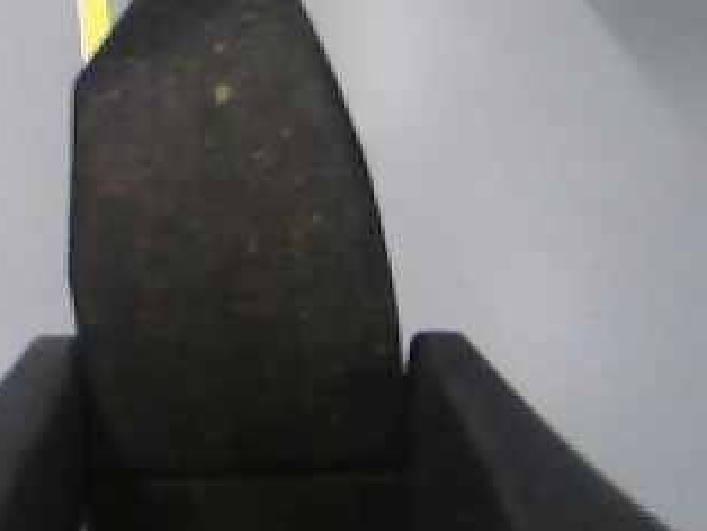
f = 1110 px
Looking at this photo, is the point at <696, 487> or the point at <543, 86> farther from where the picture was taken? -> It's the point at <543, 86>.
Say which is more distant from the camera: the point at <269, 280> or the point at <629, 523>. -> It would be the point at <269, 280>.
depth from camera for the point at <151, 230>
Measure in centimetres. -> That's 11.9 centimeters.
